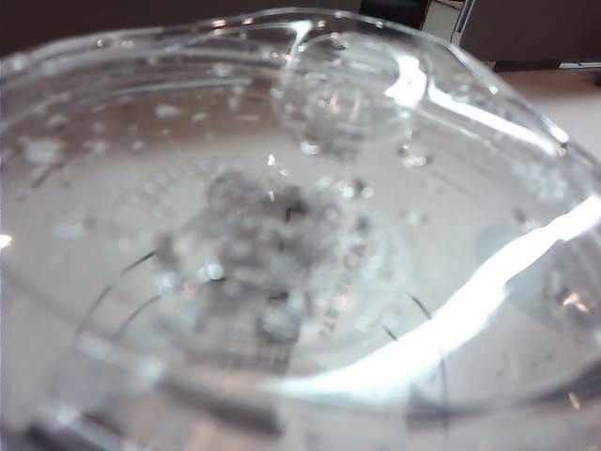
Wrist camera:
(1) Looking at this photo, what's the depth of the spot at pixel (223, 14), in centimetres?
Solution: 35.7 centimetres
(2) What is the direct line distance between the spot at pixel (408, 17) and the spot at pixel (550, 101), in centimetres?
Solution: 25.1 centimetres
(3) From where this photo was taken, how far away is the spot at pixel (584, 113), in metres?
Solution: 0.601 metres
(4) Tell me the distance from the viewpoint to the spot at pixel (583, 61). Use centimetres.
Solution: 76.7 centimetres
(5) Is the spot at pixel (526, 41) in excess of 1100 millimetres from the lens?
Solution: no
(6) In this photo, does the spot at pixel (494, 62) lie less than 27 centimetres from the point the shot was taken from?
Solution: no
